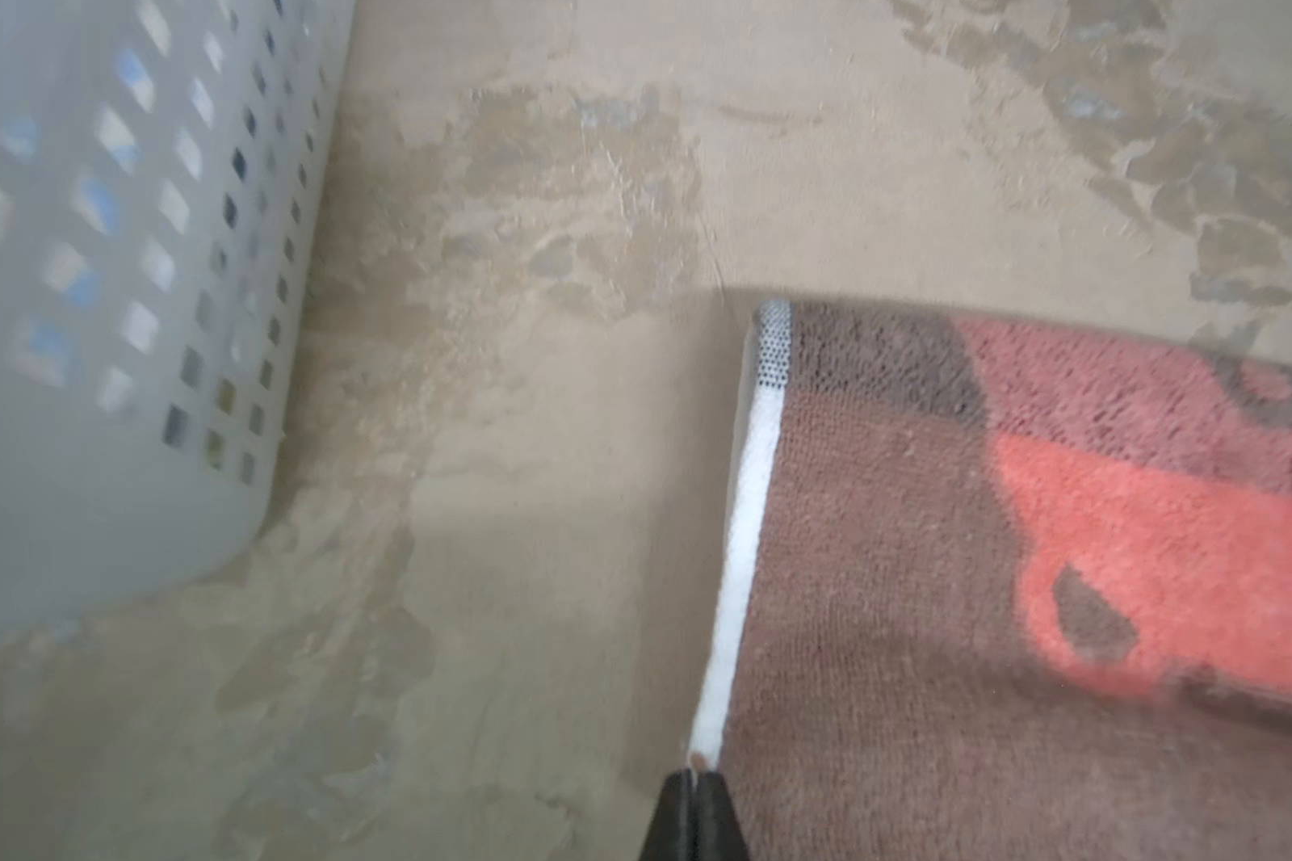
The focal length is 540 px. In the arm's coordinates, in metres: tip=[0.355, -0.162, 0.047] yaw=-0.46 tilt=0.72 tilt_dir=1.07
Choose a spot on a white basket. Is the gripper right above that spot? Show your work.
White basket: pixel (148, 90)
Going straight down, the gripper lands at: (685, 709)
Gap right in the image ~ -0.085 m
Gap up in the image ~ 0.094 m
Image right, in the arm's axes = (cos(yaw), sin(yaw)) = (cos(-0.46), sin(-0.46)) = (0.896, -0.444)
Image up, in the arm's axes = (-sin(yaw), cos(yaw)) = (0.444, 0.896)
Move = gap right * image right + gap up * image up = -0.085 * (0.896, -0.444) + 0.094 * (0.444, 0.896) = (-0.034, 0.122) m
New position = tip + move = (0.355, -0.162) + (-0.034, 0.122) = (0.321, -0.040) m
Length of the move = sqrt((-0.034)**2 + 0.122**2) = 0.127 m
Lined up (within 0.02 m)? 0.127 >= 0.02, so no
